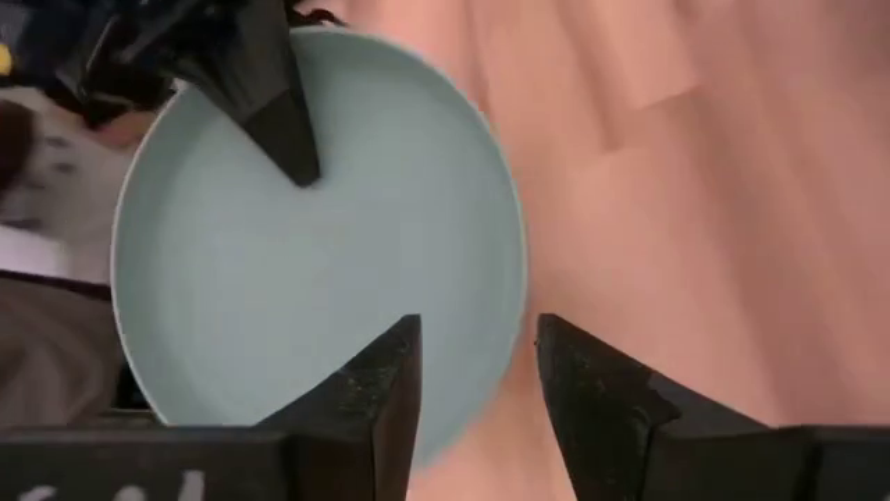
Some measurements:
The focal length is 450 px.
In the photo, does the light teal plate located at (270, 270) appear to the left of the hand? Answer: Yes.
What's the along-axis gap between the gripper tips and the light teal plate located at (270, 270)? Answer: 9.1 centimeters.
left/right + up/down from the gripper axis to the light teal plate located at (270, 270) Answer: Left 8.9 centimeters, down 2.3 centimeters.
